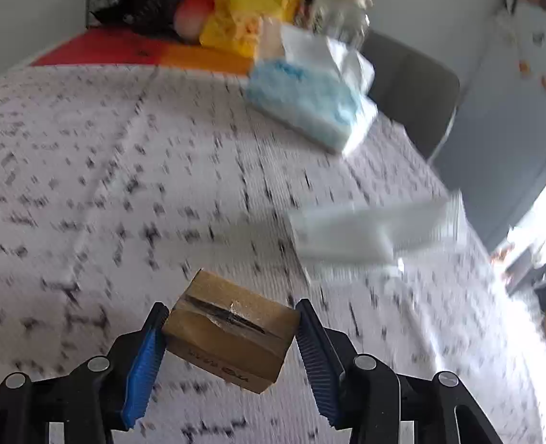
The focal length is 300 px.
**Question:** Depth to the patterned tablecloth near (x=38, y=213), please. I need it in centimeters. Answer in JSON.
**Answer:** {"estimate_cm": 14.7}

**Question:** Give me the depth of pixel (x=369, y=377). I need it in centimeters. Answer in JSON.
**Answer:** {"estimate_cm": 6.8}

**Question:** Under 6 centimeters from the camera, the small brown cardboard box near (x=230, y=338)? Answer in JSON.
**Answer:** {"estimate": false}

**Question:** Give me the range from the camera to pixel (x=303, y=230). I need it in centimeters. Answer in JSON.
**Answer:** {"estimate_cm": 18.6}

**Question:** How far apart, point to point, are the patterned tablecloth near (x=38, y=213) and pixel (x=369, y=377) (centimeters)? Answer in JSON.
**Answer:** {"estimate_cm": 20.1}

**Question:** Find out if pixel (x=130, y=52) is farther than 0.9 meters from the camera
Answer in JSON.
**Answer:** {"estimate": false}

